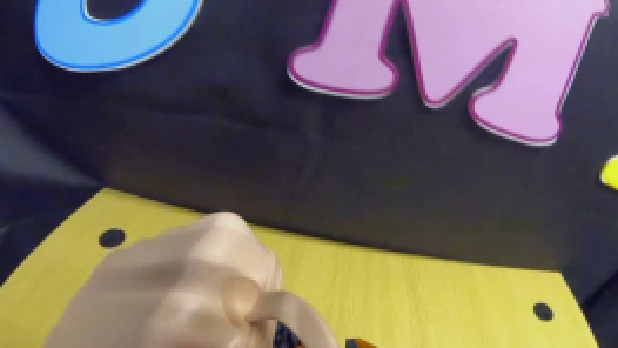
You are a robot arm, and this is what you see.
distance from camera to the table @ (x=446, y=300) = 43.6 cm
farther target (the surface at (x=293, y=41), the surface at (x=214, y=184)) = the surface at (x=214, y=184)
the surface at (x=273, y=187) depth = 45.2 cm
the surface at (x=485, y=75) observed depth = 28.5 cm
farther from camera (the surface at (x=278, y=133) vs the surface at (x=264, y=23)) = the surface at (x=278, y=133)
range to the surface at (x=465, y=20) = 25.2 cm
